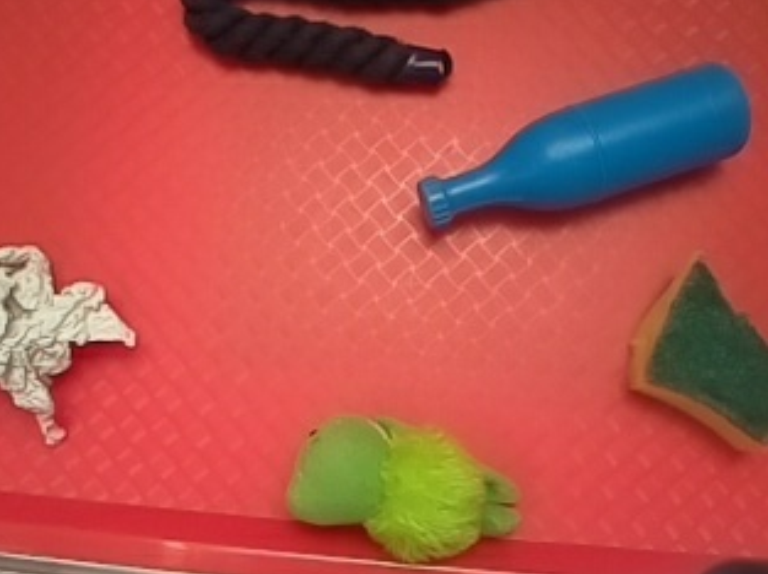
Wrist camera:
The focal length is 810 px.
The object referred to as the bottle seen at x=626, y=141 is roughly 5 inches long.
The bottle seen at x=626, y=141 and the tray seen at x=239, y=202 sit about 6 inches from each other.
